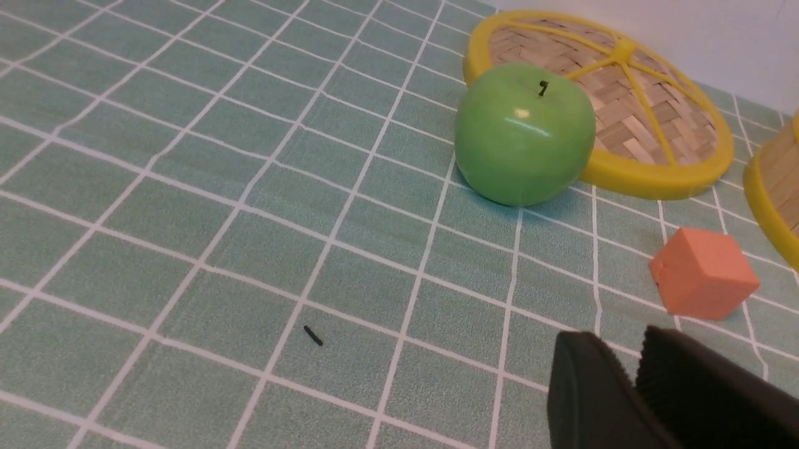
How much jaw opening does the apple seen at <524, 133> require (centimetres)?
7.6 centimetres
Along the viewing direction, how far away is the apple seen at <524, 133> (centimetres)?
29.0 centimetres
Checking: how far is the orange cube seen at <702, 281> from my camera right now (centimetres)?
29.3 centimetres
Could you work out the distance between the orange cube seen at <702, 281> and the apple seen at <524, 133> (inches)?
4.7 inches
